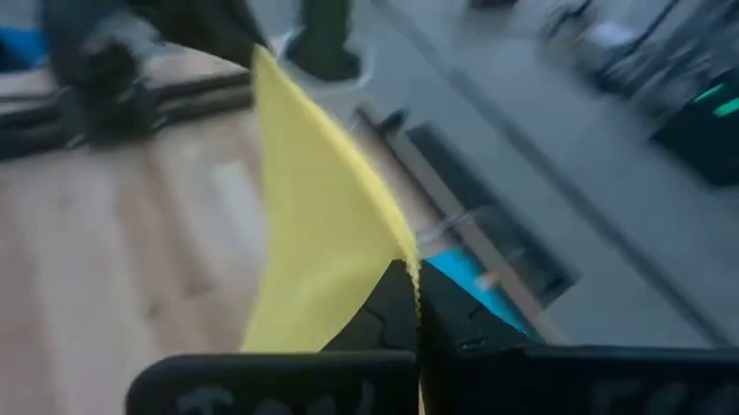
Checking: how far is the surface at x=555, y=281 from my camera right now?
0.901 m

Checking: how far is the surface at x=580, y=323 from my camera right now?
1.588 m

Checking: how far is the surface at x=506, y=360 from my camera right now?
0.046 m

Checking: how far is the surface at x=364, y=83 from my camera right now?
0.526 m

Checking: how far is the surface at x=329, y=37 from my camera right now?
0.487 m

